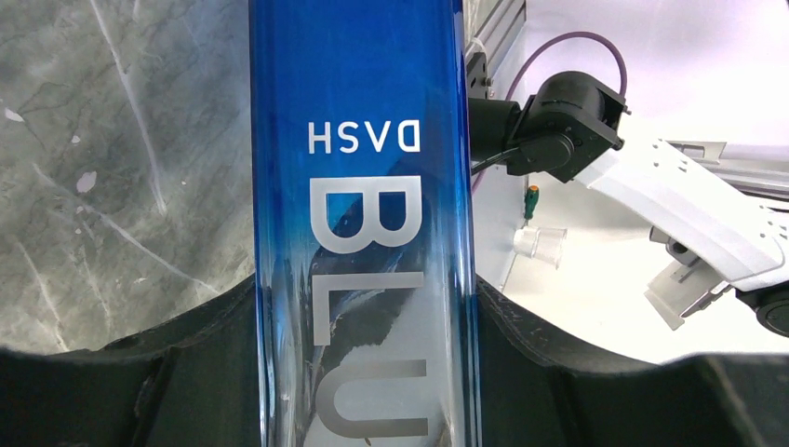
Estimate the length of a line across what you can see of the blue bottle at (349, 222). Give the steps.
True size ≈ 5.6 cm
Edge pixels: (256, 226), (469, 219)
Size in the image = √((469 - 256)² + (226 - 219)²) = 213 px
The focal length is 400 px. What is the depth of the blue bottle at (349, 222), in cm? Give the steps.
Depth = focal length · true size / size in the image = 400 · 5.6 / 213 = 10.5 cm
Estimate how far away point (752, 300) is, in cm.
36.2
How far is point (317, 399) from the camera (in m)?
0.102
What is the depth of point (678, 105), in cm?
58.0
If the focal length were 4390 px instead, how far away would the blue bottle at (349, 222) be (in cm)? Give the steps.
Depth = focal length · true size / size in the image = 4390 · 5.6 / 213 = 115.4 cm
